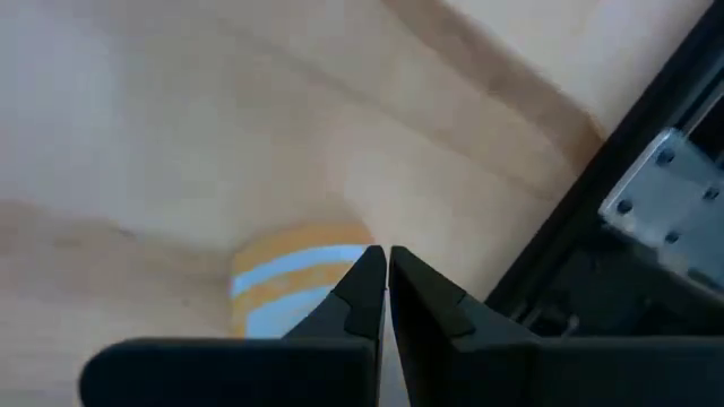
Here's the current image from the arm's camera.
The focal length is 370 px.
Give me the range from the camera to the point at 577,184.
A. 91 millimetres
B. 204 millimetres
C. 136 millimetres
B
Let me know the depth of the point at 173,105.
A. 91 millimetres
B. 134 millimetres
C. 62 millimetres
B
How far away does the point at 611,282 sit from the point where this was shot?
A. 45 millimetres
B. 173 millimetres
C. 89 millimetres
B
